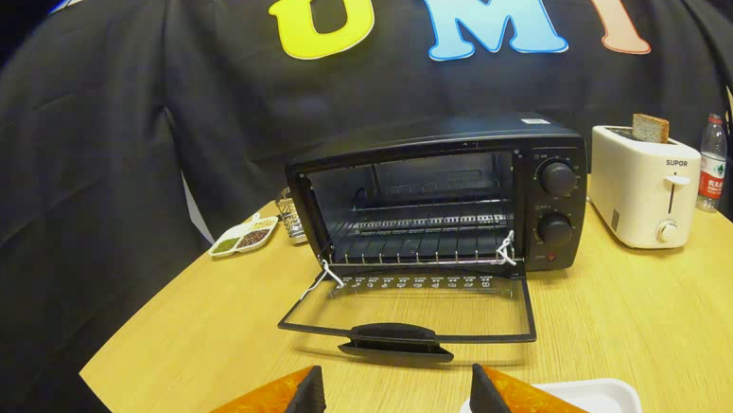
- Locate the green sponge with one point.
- green sponge not visible
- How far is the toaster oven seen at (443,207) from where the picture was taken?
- 18.6 inches
